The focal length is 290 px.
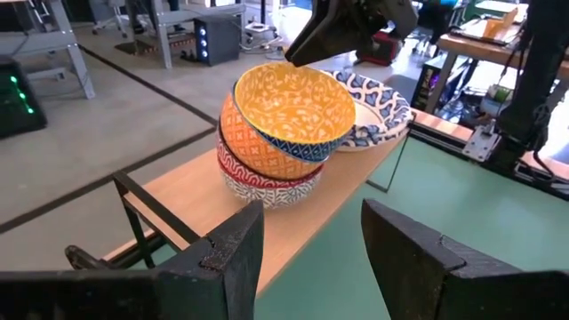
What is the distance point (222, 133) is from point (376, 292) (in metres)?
0.33

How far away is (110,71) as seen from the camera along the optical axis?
10.873ft

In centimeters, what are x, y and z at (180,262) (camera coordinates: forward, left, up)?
(6.1, 2.3, -2.1)

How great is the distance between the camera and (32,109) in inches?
88.70

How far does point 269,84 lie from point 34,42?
3135 millimetres

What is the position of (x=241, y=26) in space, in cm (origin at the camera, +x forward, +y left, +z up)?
(383.8, 61.3, 183.7)

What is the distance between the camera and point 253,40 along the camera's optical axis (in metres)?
4.31

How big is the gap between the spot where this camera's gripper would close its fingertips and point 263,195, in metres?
0.19

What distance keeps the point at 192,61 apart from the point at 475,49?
3.15 m

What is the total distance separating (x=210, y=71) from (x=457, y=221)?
339.7 centimetres

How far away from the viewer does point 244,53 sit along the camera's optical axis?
406.5cm

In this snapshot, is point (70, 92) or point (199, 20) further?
point (199, 20)

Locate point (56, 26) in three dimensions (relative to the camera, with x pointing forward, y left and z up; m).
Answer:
(2.529, 2.049, 1.218)

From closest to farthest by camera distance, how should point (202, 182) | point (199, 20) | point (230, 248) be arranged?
point (230, 248), point (202, 182), point (199, 20)

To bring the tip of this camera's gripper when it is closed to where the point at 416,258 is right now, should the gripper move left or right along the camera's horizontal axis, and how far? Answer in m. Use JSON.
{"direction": "right", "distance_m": 0.021}

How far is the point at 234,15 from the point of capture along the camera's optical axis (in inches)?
144.78

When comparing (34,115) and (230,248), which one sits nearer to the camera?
(230,248)

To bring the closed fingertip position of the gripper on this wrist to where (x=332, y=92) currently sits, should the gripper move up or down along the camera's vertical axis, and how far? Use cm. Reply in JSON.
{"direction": "up", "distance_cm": 9.6}

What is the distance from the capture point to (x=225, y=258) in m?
0.06

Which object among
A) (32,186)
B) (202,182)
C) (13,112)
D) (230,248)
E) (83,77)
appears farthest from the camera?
(83,77)

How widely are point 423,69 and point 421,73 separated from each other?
36 millimetres

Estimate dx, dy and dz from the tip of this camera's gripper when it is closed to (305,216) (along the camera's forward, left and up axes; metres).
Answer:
(0.230, -0.011, -0.044)

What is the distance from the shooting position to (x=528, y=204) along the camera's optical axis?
0.59 meters

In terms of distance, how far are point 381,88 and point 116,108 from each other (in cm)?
272.5

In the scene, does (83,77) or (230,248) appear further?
(83,77)

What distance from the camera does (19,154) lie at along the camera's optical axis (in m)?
1.98

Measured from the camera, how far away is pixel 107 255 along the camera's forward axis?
42.8 centimetres
